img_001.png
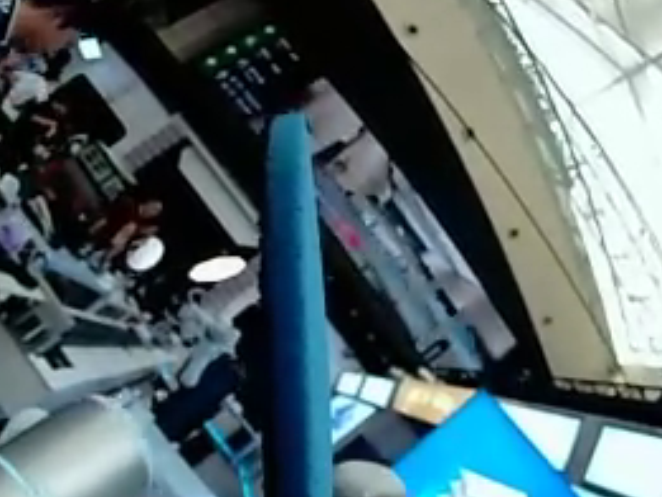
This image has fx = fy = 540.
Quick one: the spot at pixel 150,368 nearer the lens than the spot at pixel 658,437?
Nope

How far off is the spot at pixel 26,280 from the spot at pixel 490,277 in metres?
5.27

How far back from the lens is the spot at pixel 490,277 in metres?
6.25

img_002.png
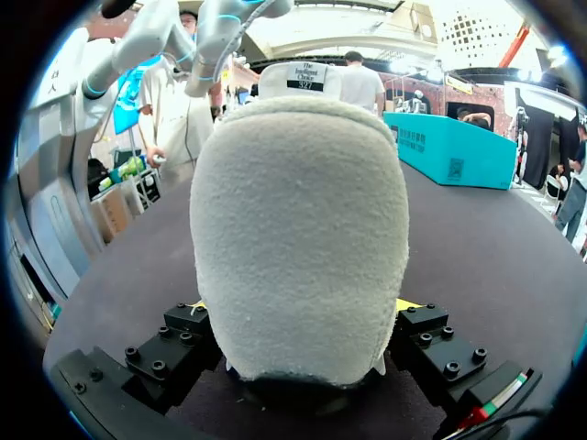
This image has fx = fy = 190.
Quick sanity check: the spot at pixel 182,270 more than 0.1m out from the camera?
Yep

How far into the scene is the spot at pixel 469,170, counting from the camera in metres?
0.29

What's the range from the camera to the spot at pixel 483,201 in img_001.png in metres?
5.88

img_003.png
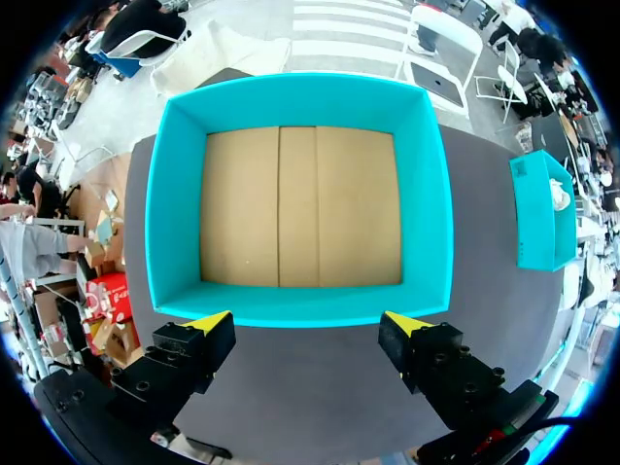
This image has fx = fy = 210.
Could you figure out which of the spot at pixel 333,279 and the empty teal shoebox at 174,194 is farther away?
spot at pixel 333,279

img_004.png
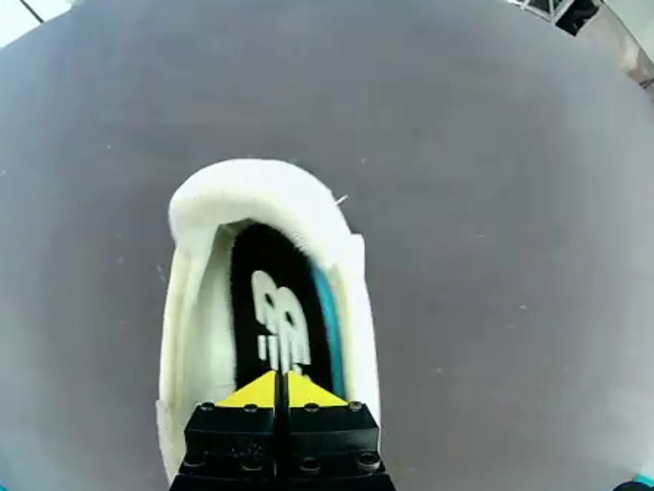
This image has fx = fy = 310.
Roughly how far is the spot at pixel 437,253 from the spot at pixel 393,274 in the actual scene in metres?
0.03

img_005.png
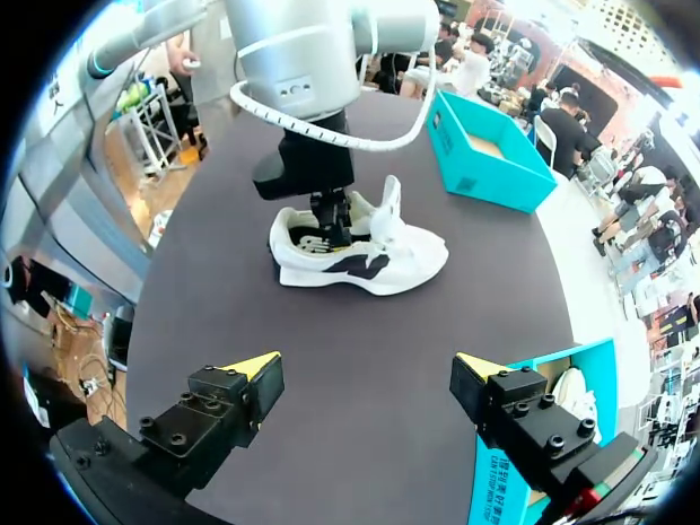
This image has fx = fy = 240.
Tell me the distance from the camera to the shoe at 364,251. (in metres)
0.32

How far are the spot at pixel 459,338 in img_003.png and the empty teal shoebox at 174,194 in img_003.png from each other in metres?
0.34

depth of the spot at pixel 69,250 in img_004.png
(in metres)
0.18

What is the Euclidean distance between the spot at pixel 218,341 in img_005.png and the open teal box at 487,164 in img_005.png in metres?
0.62

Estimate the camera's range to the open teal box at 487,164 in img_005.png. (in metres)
0.43

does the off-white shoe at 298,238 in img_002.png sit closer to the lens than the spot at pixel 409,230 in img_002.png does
Yep

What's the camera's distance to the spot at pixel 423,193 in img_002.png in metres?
0.29

